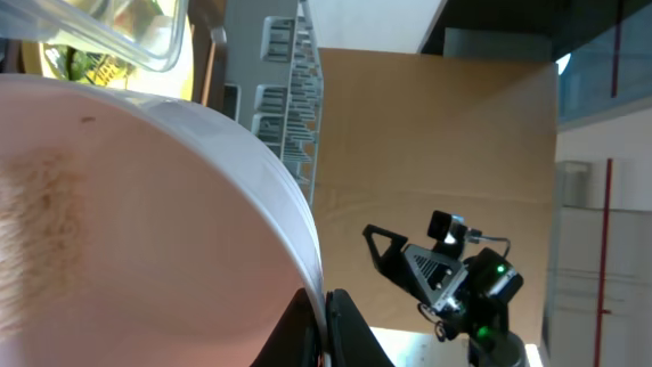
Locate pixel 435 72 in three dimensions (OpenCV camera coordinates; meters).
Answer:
(0.322, -0.327, 1.086)

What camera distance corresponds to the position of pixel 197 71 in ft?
1.408

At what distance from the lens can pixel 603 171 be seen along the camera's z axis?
2691 mm

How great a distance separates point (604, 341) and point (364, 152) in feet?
9.142

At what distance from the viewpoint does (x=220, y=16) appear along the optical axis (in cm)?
45.8

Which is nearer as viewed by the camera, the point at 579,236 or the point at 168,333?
the point at 168,333

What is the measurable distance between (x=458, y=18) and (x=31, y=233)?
107.9cm

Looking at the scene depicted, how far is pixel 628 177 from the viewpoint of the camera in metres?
2.463

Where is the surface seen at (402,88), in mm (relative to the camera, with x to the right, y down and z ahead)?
(226, -281, 1091)

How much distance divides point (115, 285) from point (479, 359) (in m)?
0.518

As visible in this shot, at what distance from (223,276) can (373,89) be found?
3.369 feet

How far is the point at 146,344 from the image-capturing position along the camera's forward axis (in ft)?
0.434

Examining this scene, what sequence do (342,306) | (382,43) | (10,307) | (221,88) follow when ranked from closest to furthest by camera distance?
1. (342,306)
2. (10,307)
3. (221,88)
4. (382,43)

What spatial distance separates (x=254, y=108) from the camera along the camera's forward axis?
48.9 cm

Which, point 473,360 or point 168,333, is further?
point 473,360

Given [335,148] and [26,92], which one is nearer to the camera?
[26,92]

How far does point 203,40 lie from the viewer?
43.3 cm

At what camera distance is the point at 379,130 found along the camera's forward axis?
1092 mm

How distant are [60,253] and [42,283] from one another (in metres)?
0.011

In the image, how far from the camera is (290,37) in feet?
1.628

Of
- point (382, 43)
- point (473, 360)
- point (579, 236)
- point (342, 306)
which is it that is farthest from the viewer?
point (579, 236)

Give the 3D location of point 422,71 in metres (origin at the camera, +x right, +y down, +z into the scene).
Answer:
(0.283, -0.331, 1.088)

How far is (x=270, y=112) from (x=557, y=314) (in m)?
3.064
